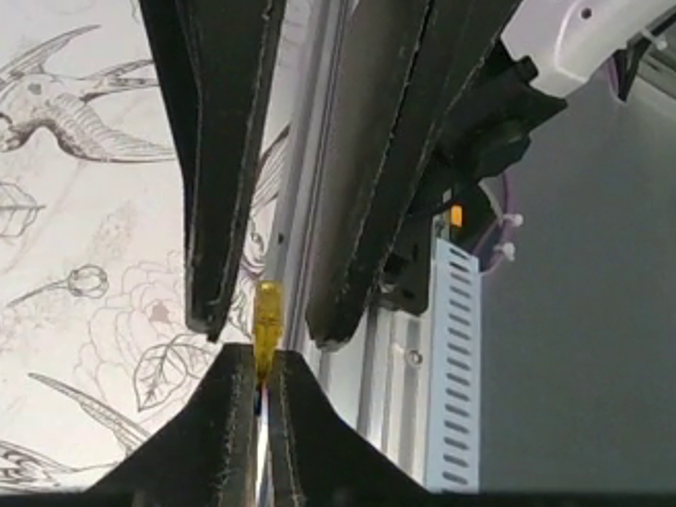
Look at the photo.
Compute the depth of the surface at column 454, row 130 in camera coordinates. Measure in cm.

~47.3 cm.

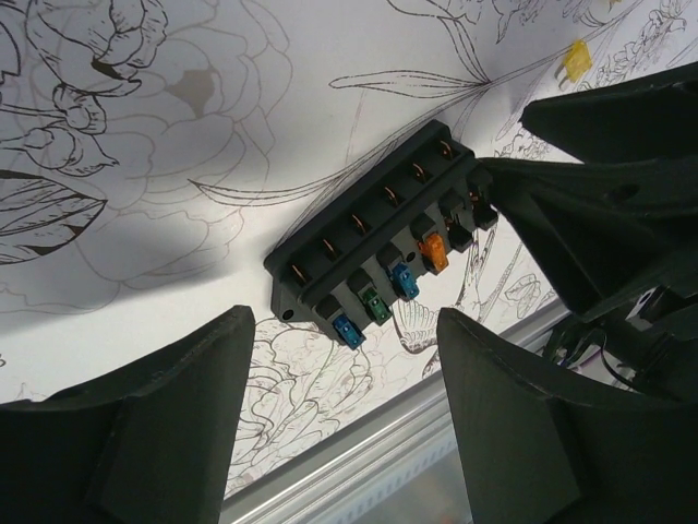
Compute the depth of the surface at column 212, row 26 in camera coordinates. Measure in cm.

~11.3 cm.

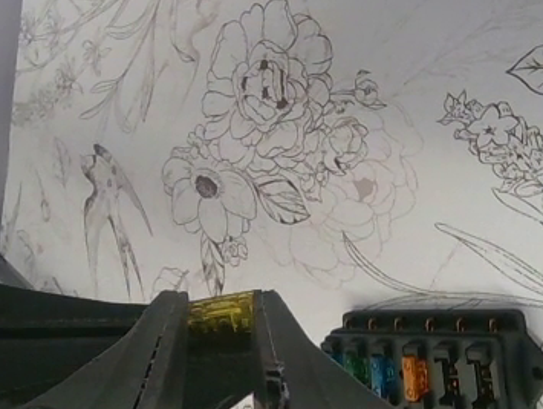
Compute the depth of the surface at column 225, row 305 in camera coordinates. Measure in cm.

~14.3 cm.

